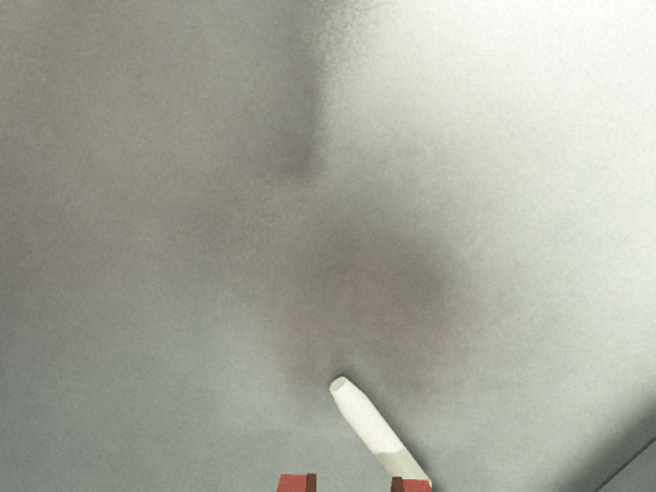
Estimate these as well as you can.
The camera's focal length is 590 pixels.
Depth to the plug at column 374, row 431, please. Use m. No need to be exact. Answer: 0.14 meters
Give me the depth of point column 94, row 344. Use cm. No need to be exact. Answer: 15 centimeters
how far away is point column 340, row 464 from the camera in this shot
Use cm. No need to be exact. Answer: 16 centimeters
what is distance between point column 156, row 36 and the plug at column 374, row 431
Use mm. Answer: 101 millimeters
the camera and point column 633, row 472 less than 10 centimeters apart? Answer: no
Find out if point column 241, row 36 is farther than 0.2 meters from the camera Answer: no
